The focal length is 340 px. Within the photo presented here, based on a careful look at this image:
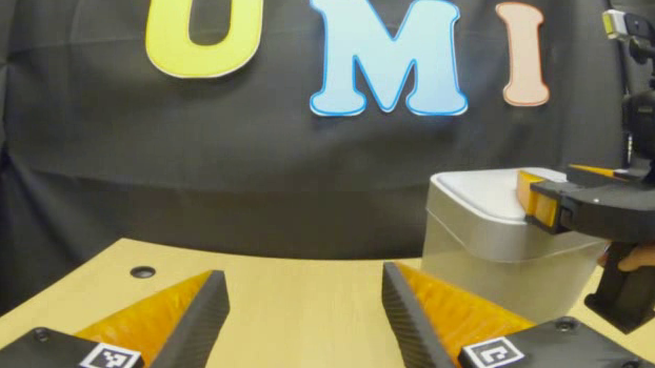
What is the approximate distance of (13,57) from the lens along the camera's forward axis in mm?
620

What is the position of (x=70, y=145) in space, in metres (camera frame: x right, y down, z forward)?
(-0.696, -0.085, 0.717)

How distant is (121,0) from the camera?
2.079ft

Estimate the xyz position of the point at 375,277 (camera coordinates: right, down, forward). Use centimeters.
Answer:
(11.4, 25.3, 76.7)

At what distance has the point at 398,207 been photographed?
820 millimetres

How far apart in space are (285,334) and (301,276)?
0.228m

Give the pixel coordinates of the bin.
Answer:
(507, 248)

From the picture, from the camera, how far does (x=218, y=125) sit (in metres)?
0.734

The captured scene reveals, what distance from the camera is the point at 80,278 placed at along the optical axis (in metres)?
0.600

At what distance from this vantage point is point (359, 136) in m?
0.744

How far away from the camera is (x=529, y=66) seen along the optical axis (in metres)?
0.719

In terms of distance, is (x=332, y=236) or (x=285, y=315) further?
(x=332, y=236)

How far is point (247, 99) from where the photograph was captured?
0.724 metres

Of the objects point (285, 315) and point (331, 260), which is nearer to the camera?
point (285, 315)

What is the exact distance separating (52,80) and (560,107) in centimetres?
145.3

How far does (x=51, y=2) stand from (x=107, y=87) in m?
0.414

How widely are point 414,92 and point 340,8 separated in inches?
10.85
